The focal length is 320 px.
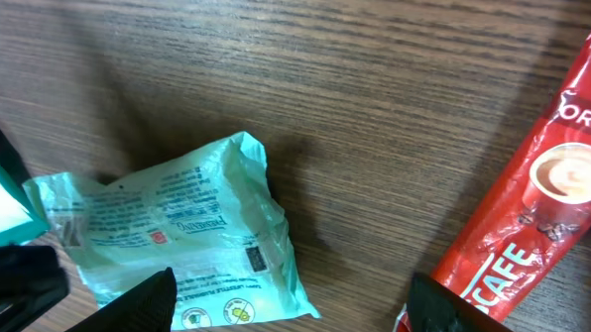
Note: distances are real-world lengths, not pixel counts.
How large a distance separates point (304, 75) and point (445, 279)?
8.8cm

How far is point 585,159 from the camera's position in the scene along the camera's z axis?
86mm

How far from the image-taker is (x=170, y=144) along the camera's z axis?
14.1 centimetres

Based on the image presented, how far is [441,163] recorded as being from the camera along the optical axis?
0.108 metres

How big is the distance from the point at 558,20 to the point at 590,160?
3.8 cm

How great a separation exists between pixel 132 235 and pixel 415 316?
0.348 ft

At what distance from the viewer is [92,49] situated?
0.137 m

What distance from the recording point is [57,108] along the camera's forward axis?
155 millimetres

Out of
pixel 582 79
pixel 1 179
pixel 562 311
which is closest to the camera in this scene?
pixel 582 79

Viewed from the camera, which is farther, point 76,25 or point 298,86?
point 76,25

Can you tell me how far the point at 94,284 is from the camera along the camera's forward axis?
13.8 cm

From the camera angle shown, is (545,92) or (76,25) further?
(76,25)

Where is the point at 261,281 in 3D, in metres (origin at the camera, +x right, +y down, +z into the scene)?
(-0.013, 0.044, 0.121)

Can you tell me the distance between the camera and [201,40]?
120 millimetres

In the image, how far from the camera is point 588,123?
84 millimetres

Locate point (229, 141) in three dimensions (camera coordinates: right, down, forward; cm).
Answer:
(-2.2, -0.8, 10.8)

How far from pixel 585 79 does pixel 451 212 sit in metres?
0.053

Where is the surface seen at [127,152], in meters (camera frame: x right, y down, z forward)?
(-0.079, -0.007, 0.150)

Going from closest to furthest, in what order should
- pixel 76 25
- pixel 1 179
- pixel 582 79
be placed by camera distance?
pixel 582 79, pixel 76 25, pixel 1 179

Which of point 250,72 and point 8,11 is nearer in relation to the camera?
point 250,72

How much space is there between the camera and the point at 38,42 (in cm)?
14.4

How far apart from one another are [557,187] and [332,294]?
0.303ft

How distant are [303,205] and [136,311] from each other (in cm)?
7.3
